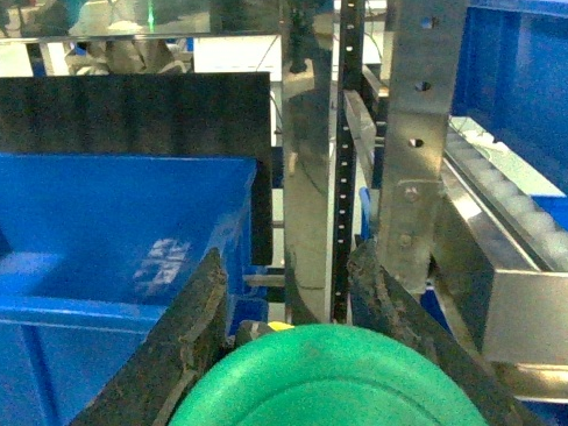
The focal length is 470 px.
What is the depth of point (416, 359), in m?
0.06
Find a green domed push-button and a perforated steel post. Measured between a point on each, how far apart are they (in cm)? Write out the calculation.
Green domed push-button: at (332, 378), depth ≈ 6.4 cm
Perforated steel post: at (425, 77), depth ≈ 34.8 cm
Difference across the image ≈ 15.2 cm
Depth difference = 34.8 - 6.4 = 28.4 cm
Distance = sqrt(difference across the image^2 + depth difference^2) = sqrt(15.2^2 + 28.4^2) = 32.2 cm
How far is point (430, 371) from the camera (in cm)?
6.1
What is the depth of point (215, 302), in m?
0.08
